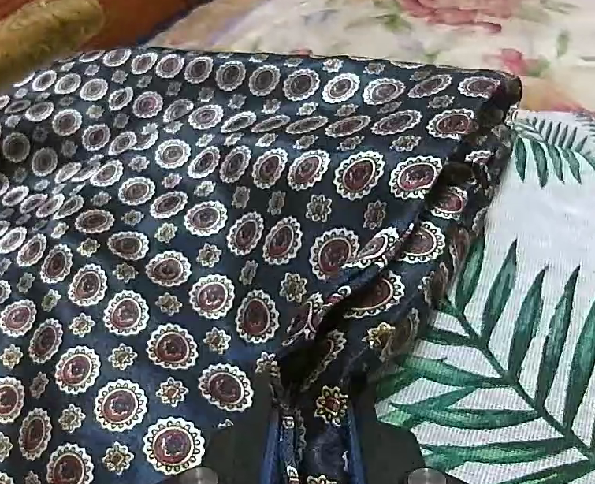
When point 107,141 and point 548,124 are compared by camera distance, the farther is point 548,124.
Between point 176,16 and point 205,270, the one that comes first in depth is point 205,270.
Judging by eye, point 507,179 is 17cm from the camera.
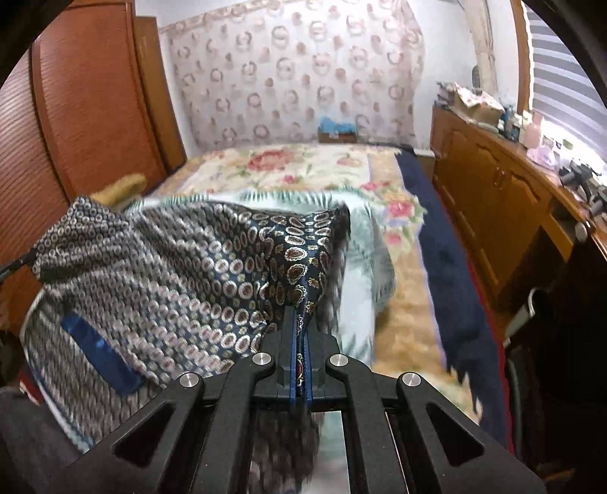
When point 452,258 and point 294,67 are compared by camera distance, the farther is point 294,67.
Between point 425,131 and point 209,164, the one that comes first in depth is point 209,164.
Judging by eye, point 232,146 is 213cm from the camera.
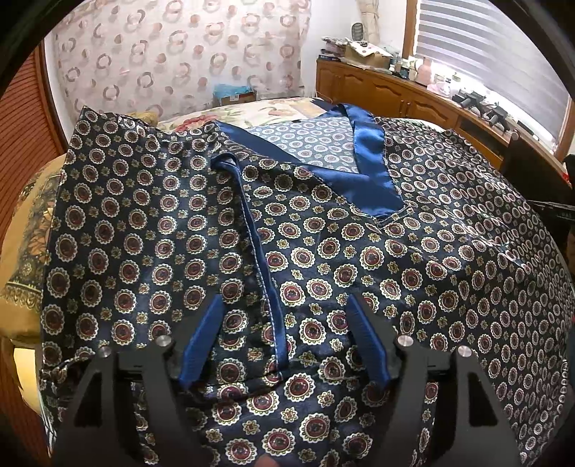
When point 221,210 and point 114,266 are compared by camera distance, the farther is point 221,210.
Between point 153,130 and point 413,176, the one that comes first in depth is point 153,130.
Judging by eye, point 213,172 is 18cm from the camera.
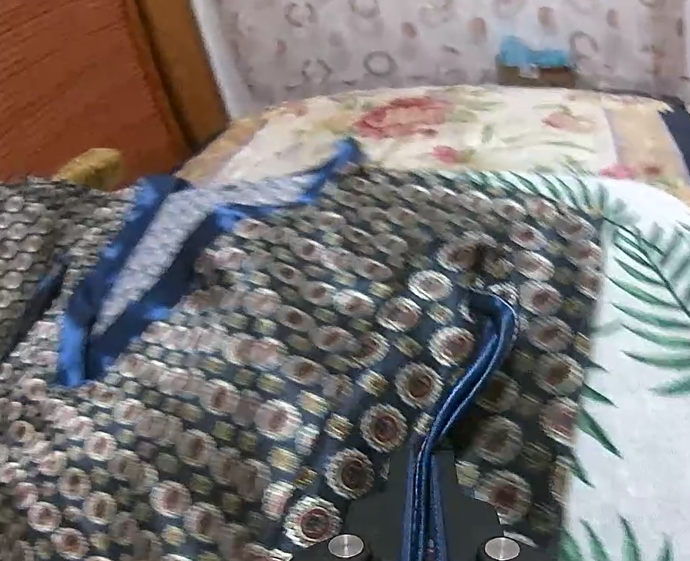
When point 488,548 and point 648,417 are compared by camera distance, the farther is point 648,417.
Between point 536,447 and point 326,374, the one that comes first in depth is point 536,447.
Judging by eye, point 205,139 is 145cm from the camera.
